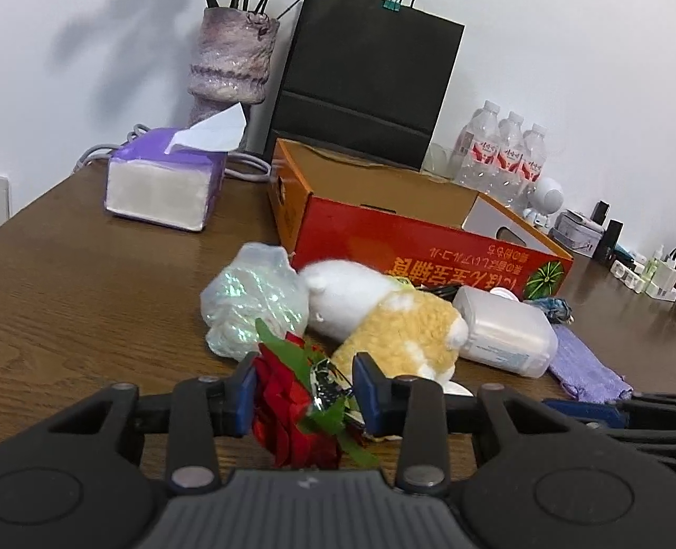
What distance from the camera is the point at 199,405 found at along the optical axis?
0.084 meters

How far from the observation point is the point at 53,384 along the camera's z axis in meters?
0.160

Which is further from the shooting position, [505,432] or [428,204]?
[428,204]

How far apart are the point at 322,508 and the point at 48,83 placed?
2.831ft

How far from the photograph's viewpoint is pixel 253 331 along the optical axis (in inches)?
7.97

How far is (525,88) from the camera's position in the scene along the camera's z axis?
27.27 inches

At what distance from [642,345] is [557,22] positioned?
658 millimetres

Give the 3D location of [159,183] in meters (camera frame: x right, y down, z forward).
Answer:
(-0.156, -0.080, 0.315)

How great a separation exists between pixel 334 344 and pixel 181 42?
24.50 inches

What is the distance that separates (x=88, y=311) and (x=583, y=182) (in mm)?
1002

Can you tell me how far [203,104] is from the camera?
1.805 feet

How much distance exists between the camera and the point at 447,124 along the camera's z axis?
0.718 metres

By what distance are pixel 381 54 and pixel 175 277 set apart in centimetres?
47.6

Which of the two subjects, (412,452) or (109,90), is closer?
(412,452)

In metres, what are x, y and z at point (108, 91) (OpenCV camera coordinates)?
(-0.428, -0.346, 0.596)

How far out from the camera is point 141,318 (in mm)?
229

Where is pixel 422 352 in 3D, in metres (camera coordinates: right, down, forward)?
(0.044, 0.040, 0.199)

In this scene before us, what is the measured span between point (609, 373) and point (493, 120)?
0.537 meters

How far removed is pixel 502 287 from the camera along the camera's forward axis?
369 mm

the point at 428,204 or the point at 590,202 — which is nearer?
the point at 428,204

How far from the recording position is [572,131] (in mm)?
748

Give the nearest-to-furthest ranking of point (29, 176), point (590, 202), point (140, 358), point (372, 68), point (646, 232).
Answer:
point (140, 358) → point (372, 68) → point (29, 176) → point (590, 202) → point (646, 232)

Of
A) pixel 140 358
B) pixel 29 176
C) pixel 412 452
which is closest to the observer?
pixel 412 452
